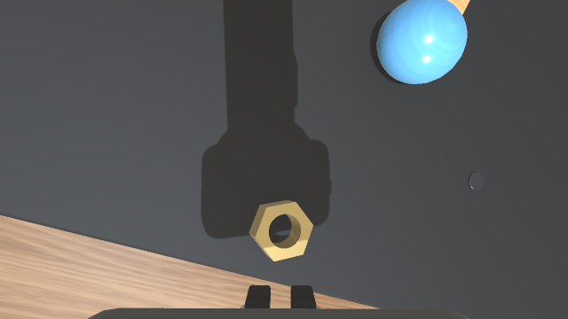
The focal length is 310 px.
**Question:** From the jaws, how far left or right is the nut?
**Answer:** Right by 11 millimeters.

**Question:** closest to fingertips? the ball / the surface at (x=502, y=104)
a. the surface at (x=502, y=104)
b. the ball
**Answer:** b

**Question:** How far should you strafe to line up with the surface at (x=322, y=141)?
a. right by 34 millimeters
b. left by 34 millimeters
**Answer:** a

**Question:** left/right + up/down from the tool axis to the surface at (x=372, y=150)
a. right by 80 millimeters; down by 69 millimeters
b. right by 80 millimeters; up by 69 millimeters
c. left by 80 millimeters; down by 69 millimeters
d. left by 80 millimeters; up by 69 millimeters
**Answer:** b

**Question:** how far is the nut off the gripper line vertically in the hand cam
**Answer:** Up by 3 millimeters.

**Question:** Forward gap along the tool axis between gripper tips and the surface at (x=372, y=150)?
a. 265 millimeters
b. 139 millimeters
**Answer:** b

